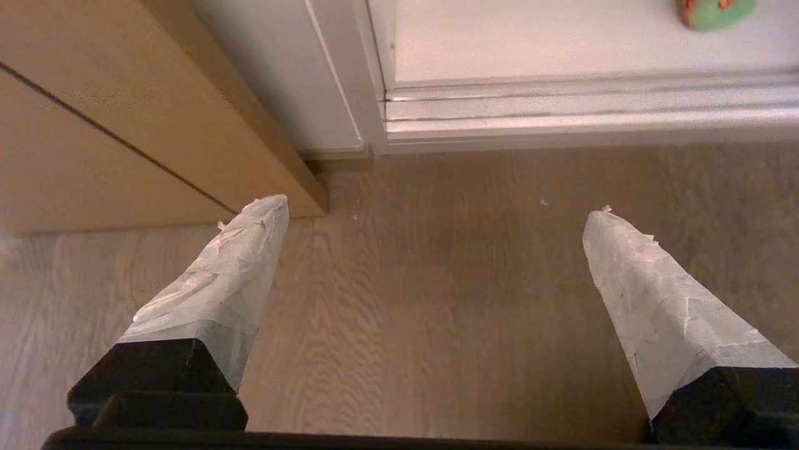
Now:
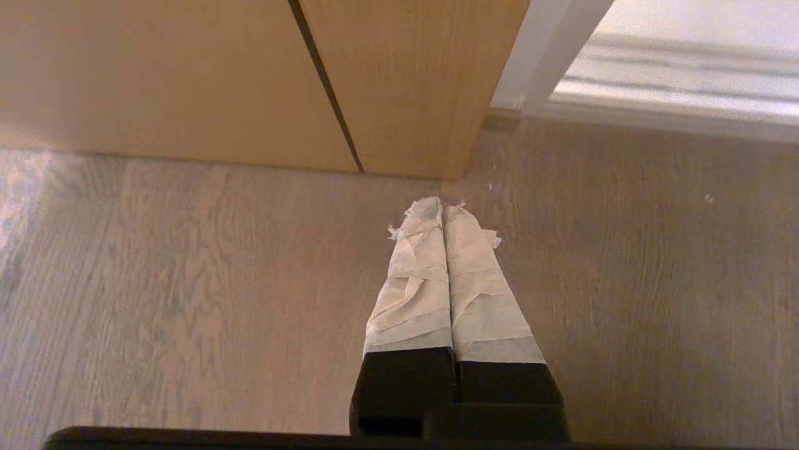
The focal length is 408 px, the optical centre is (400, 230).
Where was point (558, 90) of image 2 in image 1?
[394, 130]
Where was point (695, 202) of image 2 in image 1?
[532, 207]
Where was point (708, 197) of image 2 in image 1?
[543, 201]
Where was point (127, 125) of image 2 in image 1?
[36, 208]
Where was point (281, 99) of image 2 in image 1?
[128, 173]
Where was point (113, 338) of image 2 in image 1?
[45, 389]
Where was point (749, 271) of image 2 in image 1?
[585, 260]
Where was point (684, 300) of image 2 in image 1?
[531, 294]
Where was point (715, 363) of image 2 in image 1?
[563, 346]
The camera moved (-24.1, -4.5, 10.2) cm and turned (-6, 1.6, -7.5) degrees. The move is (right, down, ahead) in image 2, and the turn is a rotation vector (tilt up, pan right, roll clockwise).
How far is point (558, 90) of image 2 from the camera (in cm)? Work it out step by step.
Match in image 1: (394, 130)
Lens distortion: small
Without the rotation = (394, 130) rotated by (6, -1.6, 7.5) degrees = (399, 83)
Shift in x = 399 − 558 = -159 px
Pixels from centre = 399 − 400 = -1 px
Depth = (focal length × move right − pixels from centre × move ahead) ÷ shift = (408 × (-24.1) − (-1) × 10.2) ÷ (-159) = (-9832.8 − (-10.2)) ÷ (-159) = -9822.6 ÷ (-159) = 61.8 cm
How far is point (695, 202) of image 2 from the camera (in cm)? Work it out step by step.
Match in image 1: (532, 207)
Lens distortion: small
Without the rotation = (532, 207) rotated by (6, -1.6, 7.5) degrees = (525, 181)
Shift in x = 525 − 695 = -170 px
Pixels from centre = 525 − 400 = 125 px
Depth = (focal length × move right − pixels from centre × move ahead) ÷ shift = (408 × (-24.1) − 125 × 10.2) ÷ (-170) = (-9832.8 − 1275) ÷ (-170) = -11107.8 ÷ (-170) = 65.3 cm
